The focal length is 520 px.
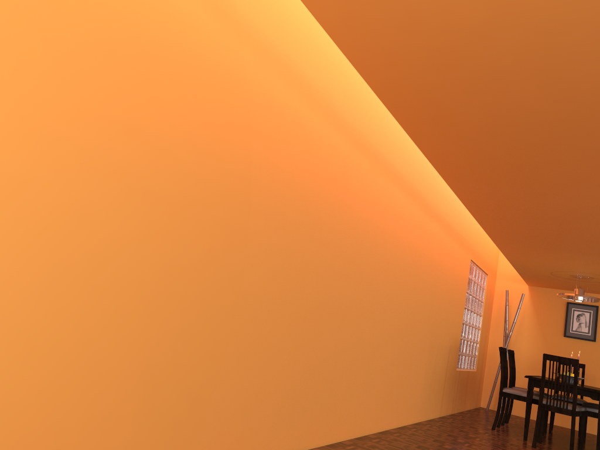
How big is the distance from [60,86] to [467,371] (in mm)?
5838

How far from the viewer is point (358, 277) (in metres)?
3.30

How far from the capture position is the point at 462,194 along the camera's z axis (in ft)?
11.6

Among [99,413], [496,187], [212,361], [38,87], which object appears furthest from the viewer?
[496,187]

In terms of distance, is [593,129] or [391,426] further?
[391,426]

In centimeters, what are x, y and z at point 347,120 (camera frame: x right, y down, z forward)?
(27, -60, 301)

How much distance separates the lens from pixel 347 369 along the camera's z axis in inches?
128

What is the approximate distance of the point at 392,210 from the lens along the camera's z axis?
373cm

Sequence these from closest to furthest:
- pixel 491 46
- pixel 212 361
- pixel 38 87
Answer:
pixel 38 87, pixel 491 46, pixel 212 361

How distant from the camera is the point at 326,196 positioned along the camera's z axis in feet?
9.38

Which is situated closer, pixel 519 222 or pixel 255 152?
pixel 255 152

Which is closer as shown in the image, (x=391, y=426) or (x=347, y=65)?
(x=347, y=65)

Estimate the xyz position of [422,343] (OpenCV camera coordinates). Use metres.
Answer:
(1.07, 1.03, 4.55)

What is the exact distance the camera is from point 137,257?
68.8 inches

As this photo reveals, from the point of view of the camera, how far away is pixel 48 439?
151cm

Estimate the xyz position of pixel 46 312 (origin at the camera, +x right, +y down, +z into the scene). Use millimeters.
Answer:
(-720, 249, 1477)

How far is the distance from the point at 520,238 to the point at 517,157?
1.97 meters

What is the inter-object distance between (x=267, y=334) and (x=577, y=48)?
1.70 m

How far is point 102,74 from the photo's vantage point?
1579mm

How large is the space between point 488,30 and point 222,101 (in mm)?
1003

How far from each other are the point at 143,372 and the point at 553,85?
182 centimetres

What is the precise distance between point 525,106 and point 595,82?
1.01ft

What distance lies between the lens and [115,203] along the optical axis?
1.65 meters
